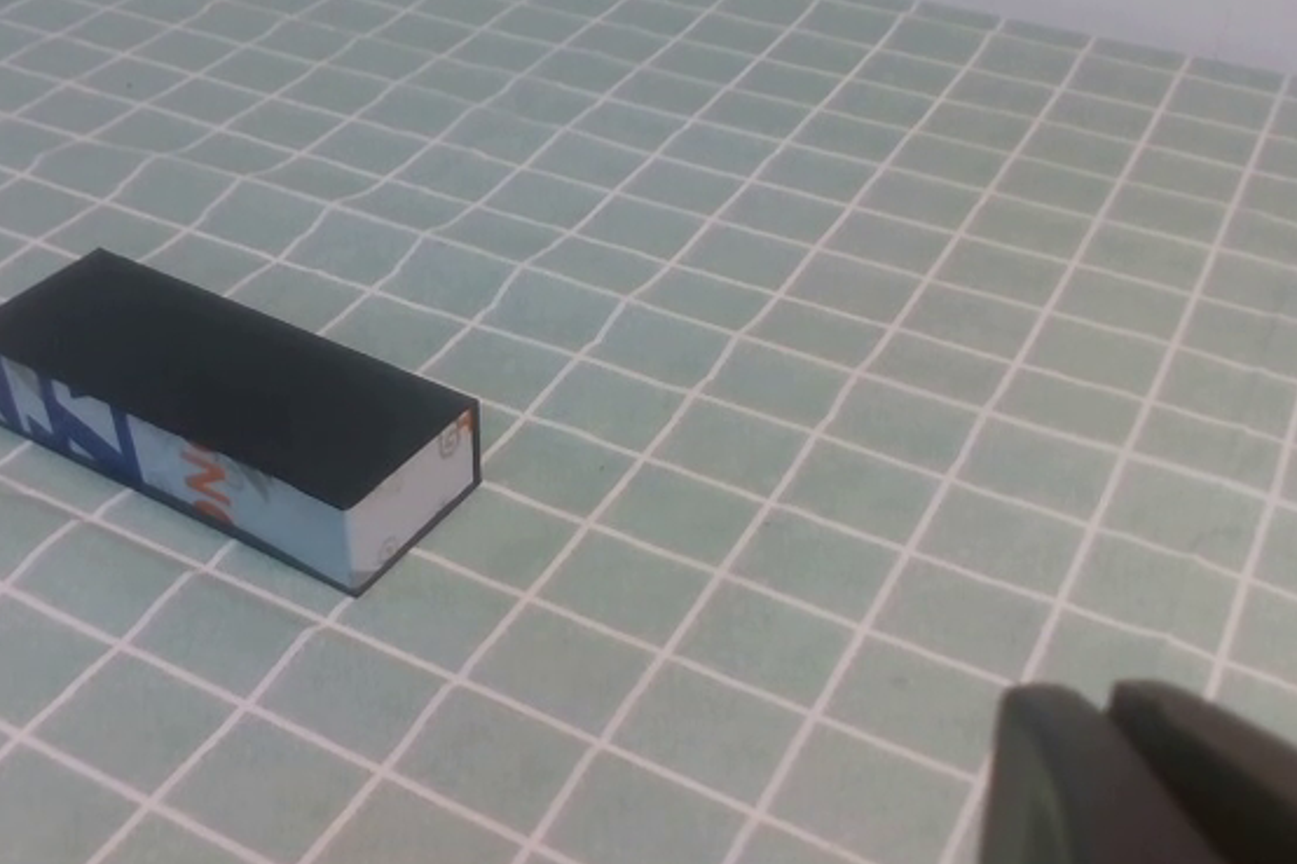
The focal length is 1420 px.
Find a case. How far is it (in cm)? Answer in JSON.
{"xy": [223, 413], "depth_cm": 47.2}
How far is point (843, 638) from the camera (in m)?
0.450
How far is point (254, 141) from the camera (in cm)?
70.6
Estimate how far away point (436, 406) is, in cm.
47.3
